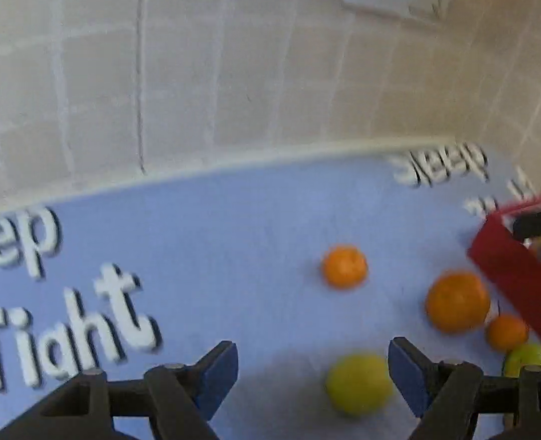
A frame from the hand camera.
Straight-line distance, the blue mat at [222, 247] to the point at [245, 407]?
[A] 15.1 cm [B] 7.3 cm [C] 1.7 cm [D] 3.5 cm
A
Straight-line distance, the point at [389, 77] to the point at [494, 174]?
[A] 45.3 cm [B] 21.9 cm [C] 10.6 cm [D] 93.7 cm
B
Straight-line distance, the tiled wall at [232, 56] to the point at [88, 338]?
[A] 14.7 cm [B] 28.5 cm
B
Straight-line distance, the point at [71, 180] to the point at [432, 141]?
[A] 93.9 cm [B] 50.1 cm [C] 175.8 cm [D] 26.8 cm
B
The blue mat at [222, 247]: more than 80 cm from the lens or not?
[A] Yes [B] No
B
